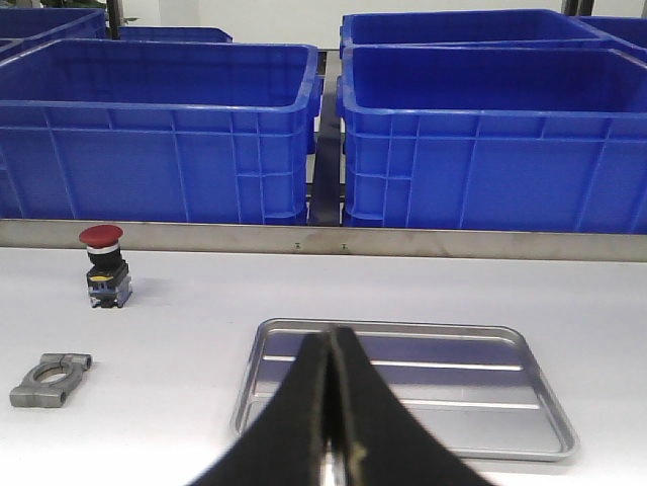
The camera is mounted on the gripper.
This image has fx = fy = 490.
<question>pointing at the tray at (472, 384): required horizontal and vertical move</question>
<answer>11.6 centimetres to the right and 17.6 centimetres down</answer>
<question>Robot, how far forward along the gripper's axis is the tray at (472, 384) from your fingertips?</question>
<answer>22.2 centimetres</answer>
